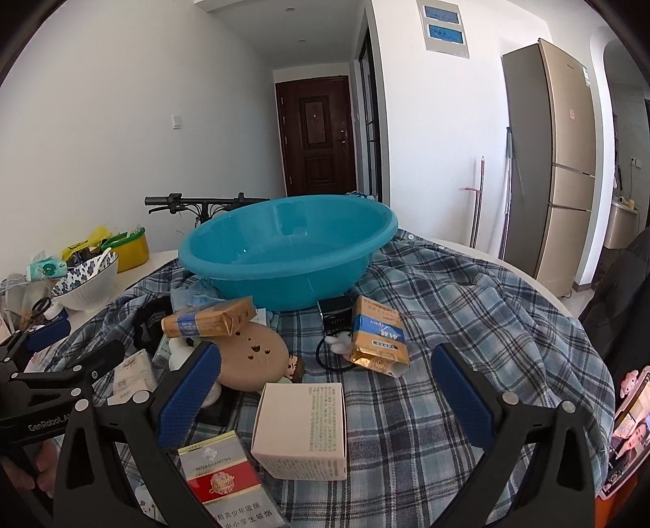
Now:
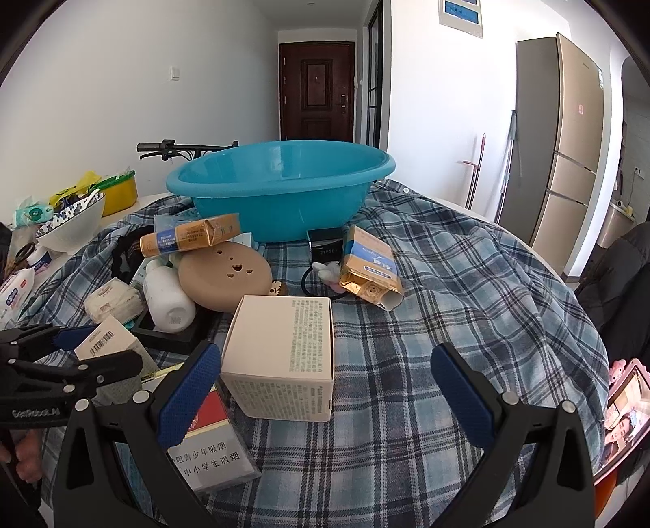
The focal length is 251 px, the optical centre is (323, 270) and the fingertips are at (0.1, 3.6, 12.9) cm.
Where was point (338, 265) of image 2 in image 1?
[348, 337]
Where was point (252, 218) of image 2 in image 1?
[265, 294]
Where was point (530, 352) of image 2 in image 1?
[531, 399]
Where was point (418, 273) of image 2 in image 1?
[425, 334]
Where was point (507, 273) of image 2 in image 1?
[510, 321]
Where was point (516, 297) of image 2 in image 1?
[519, 345]
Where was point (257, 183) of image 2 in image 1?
[267, 260]
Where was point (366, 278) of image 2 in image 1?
[374, 354]
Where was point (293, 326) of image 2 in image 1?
[311, 412]
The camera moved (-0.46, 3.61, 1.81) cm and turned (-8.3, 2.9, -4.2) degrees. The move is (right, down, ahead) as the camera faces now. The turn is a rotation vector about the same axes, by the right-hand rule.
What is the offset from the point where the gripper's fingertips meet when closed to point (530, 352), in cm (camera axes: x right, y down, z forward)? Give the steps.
Same point in image 1: (531, 399)
Lens distortion: too large to triangulate
Estimated depth ≈ 14.6 cm
Right of the camera ≈ 17.3 cm
Down from the camera ≈ 6.8 cm
From the fingertips = (right, down, depth) - fingertips = (17.3, 6.8, 14.6) - (0.1, 3.6, 12.9) = (17.2, 3.2, 1.7) cm
Between the fingers? no
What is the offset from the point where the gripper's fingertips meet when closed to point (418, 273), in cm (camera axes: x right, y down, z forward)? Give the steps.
Same point in image 1: (425, 334)
Lens distortion: too large to triangulate
Estimated depth ≈ 24.0 cm
Right of the camera ≈ 9.6 cm
Down from the camera ≈ 0.2 cm
From the fingertips = (right, down, depth) - fingertips = (9.6, 0.2, 24.0) - (0.1, 3.6, 12.9) = (9.5, -3.4, 11.1) cm
Between the fingers? no
